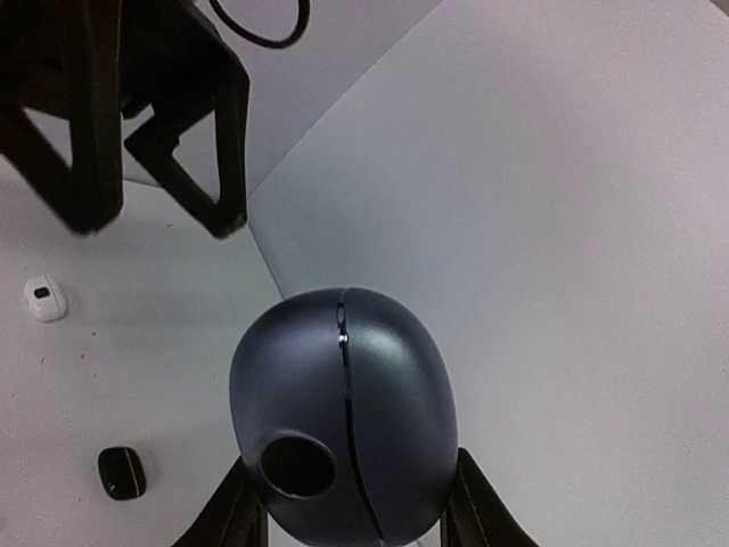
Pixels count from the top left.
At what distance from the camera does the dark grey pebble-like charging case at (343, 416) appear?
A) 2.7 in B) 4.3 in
A) 2.7 in
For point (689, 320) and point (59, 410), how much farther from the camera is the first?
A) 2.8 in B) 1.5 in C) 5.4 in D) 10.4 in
A) 2.8 in
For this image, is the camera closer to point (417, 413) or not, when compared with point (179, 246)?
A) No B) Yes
B) Yes
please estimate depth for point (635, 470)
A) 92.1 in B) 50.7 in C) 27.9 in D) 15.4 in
D) 15.4 in
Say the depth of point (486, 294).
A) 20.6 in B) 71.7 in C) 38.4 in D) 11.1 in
A) 20.6 in
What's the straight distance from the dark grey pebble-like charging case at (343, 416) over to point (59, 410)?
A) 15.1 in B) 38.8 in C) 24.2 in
A) 15.1 in
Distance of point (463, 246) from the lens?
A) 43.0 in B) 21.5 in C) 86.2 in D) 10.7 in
B) 21.5 in
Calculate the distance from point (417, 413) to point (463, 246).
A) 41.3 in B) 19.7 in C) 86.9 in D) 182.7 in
B) 19.7 in
